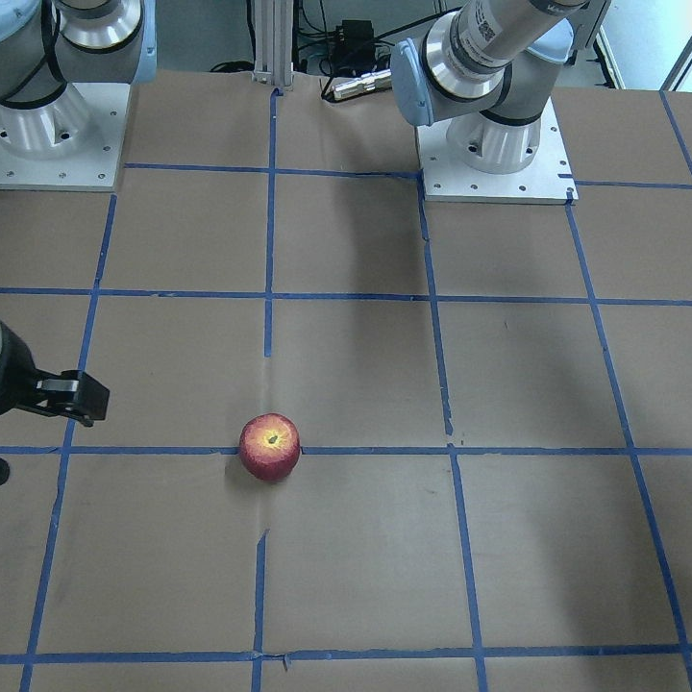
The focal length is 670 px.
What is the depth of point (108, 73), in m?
0.949
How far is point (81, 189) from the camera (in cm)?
104.7
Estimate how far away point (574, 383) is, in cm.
92.5
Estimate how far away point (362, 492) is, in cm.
83.0
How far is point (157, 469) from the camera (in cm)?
83.3
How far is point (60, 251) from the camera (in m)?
0.992
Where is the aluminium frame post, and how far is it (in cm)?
(273, 21), 109.2 cm
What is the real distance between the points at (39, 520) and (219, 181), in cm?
58.0
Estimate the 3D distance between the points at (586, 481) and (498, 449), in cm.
11.7
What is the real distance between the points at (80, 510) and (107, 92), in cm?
72.5
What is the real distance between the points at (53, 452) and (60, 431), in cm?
3.0
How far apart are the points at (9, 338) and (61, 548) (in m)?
0.386
